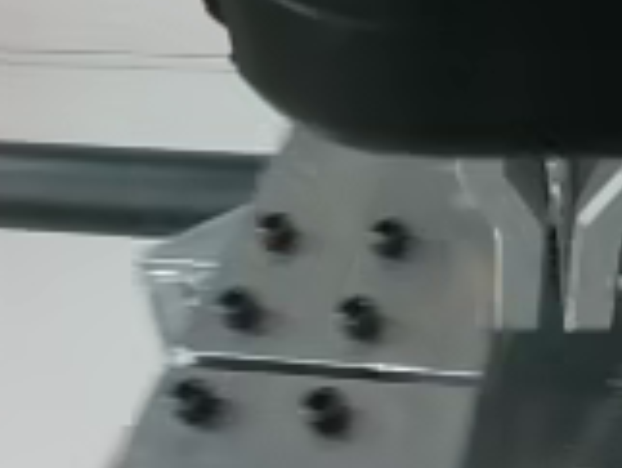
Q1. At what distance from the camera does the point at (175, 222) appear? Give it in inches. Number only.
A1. 15.3

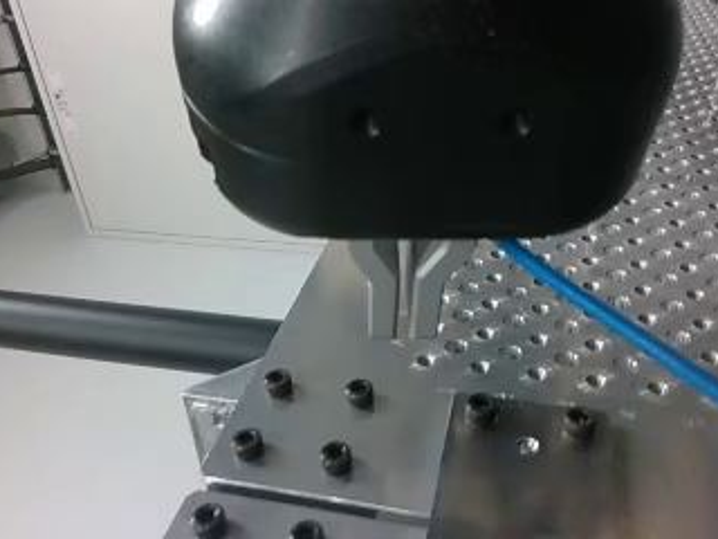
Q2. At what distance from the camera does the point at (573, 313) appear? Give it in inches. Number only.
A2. 10.8

